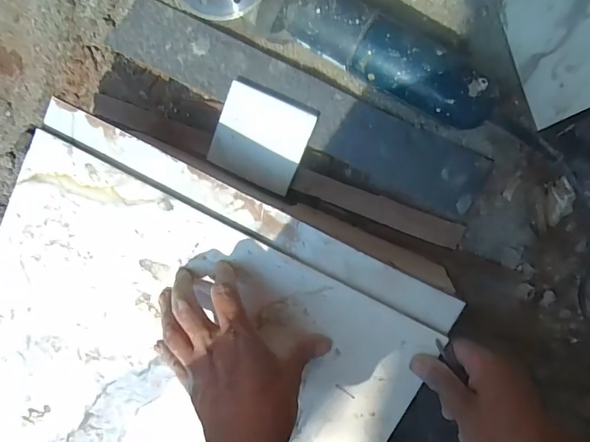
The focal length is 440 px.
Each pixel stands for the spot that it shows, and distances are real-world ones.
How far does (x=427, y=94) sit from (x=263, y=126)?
15.8 centimetres

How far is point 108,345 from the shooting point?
41.1 centimetres

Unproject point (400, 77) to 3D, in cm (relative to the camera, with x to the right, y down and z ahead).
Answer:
(8.5, -11.6, 35.7)

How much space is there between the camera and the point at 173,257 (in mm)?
389

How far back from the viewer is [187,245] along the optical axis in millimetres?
387

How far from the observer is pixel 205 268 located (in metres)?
0.39

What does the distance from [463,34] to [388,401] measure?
33.1cm

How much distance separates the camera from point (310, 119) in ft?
1.40

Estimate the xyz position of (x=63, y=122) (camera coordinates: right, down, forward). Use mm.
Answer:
(-203, -86, 390)

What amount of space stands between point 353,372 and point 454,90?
251mm

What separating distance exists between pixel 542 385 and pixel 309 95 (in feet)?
1.23

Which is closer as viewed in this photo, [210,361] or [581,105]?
[210,361]

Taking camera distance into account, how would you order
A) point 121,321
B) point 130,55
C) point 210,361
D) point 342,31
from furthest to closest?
1. point 130,55
2. point 121,321
3. point 342,31
4. point 210,361

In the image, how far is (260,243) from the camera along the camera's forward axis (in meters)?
0.38

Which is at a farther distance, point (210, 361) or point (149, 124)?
point (149, 124)

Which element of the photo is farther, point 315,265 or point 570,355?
point 570,355

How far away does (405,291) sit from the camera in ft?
1.25

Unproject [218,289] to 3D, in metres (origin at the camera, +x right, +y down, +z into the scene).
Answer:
(-0.059, 0.052, 0.340)

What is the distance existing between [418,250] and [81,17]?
410mm

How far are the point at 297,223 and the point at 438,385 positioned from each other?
179 millimetres

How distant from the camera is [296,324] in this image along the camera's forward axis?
38.9 cm

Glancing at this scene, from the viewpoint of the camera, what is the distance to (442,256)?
442 mm

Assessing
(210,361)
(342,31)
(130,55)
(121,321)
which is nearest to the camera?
(210,361)
